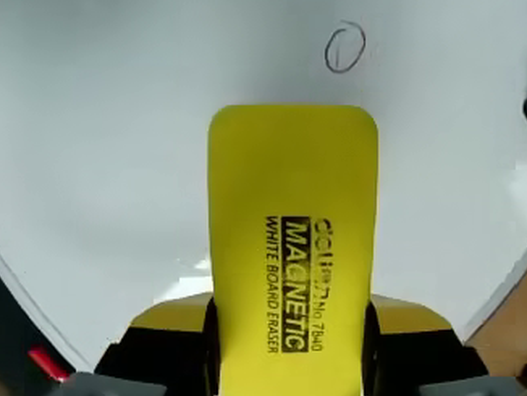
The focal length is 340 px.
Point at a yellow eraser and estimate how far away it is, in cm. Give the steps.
Pixel: (291, 168)
Opposite edges: (212, 261), (371, 261)
Size in the image = 371 − 212 = 159 px
Physical size ≈ 4.6 cm
Distance = focal length × physical size / size in the image = 340 × 4.6 / 159 = 9.8 cm
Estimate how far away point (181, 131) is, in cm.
23.8
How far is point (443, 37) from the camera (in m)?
0.266
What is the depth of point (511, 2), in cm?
27.9
